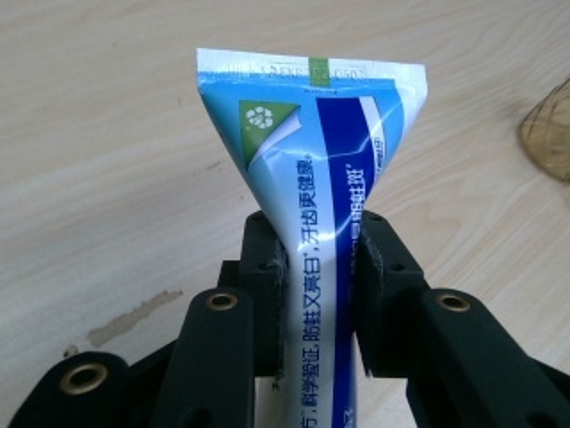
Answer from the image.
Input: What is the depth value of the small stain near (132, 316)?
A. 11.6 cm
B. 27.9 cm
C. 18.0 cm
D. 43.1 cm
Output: C
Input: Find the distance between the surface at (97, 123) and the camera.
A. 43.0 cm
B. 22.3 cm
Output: B
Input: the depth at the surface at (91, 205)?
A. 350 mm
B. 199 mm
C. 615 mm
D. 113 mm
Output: B
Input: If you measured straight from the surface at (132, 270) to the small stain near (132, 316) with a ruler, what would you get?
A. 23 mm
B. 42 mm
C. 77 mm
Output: A
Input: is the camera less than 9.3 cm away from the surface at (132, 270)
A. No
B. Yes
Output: A
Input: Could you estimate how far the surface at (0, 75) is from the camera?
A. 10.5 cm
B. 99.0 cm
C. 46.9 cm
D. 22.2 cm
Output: D
